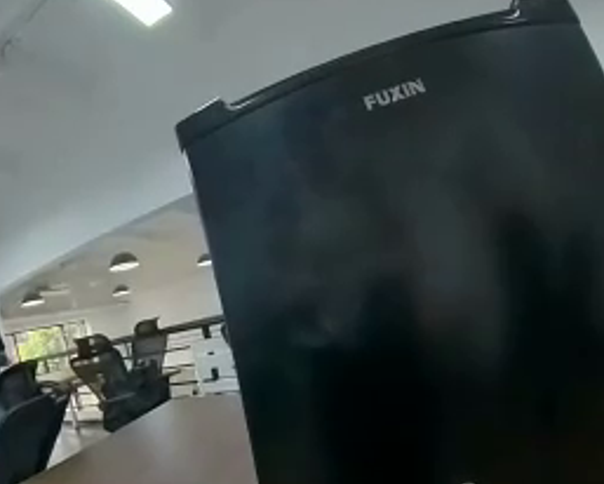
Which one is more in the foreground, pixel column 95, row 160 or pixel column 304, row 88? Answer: Pixel column 304, row 88.
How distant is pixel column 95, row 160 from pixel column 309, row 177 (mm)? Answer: About 4057 mm.
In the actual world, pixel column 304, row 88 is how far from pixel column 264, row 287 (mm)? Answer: About 191 mm.
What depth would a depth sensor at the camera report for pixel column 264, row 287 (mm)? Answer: About 344 mm.
